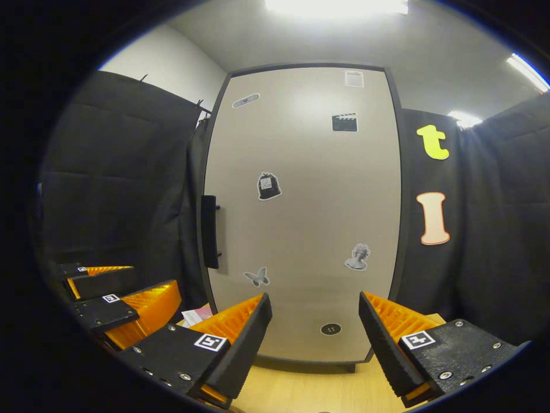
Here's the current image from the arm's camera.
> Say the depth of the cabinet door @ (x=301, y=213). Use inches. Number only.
12.2
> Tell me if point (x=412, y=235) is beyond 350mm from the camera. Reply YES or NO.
YES
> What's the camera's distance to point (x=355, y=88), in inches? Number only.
11.2
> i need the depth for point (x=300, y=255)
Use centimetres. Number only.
31.0
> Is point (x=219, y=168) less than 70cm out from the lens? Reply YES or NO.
YES
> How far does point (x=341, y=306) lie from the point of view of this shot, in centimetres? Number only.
28.7
